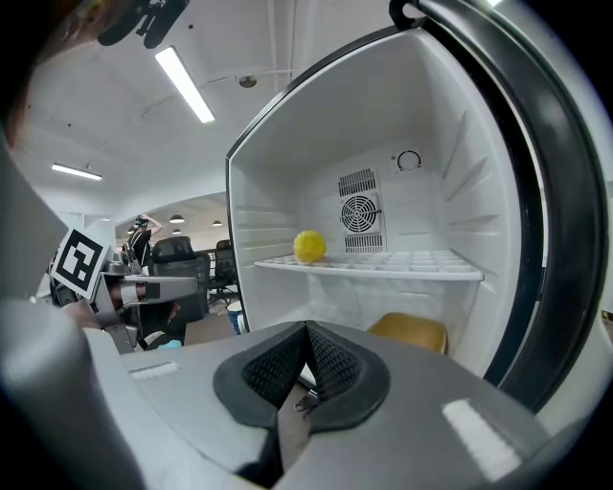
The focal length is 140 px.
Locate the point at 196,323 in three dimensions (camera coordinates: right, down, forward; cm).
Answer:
(-44.1, 30.2, 45.8)

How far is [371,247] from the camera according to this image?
30.9cm

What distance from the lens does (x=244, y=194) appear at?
296mm

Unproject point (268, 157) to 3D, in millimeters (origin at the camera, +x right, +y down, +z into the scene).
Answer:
(-82, -198, 276)

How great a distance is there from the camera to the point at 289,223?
0.394 metres

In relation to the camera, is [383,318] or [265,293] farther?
[265,293]

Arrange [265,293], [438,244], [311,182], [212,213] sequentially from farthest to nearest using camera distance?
[212,213] → [311,182] → [265,293] → [438,244]

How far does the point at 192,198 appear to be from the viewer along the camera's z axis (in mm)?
2582

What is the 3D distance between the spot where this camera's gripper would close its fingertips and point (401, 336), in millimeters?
235

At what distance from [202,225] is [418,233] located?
467.6 cm

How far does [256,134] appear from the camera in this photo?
201 millimetres

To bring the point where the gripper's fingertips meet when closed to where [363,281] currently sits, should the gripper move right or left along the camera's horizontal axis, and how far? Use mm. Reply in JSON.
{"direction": "right", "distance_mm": 141}

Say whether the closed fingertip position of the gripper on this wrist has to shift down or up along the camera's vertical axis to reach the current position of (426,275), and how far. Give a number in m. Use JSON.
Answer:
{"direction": "up", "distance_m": 0.026}

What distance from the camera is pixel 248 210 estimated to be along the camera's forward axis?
0.999 ft

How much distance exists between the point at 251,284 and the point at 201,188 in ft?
11.270

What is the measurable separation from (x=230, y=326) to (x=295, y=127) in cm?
59.6

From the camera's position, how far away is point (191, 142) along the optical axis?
2139mm

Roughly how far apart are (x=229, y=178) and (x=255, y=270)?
21.4cm

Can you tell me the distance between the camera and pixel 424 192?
8.72 inches

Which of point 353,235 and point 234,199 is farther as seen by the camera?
point 353,235

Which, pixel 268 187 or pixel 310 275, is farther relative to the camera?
pixel 310 275

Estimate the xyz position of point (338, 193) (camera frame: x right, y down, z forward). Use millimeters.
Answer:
(79, -138, 344)

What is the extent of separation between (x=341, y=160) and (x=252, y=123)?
0.213m

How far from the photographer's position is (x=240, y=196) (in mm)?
291

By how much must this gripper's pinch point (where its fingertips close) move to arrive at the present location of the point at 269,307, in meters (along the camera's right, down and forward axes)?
(-0.085, 0.093, 0.231)

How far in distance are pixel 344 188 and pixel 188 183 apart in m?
3.697

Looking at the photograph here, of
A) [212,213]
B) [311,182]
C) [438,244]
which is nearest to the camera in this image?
[438,244]
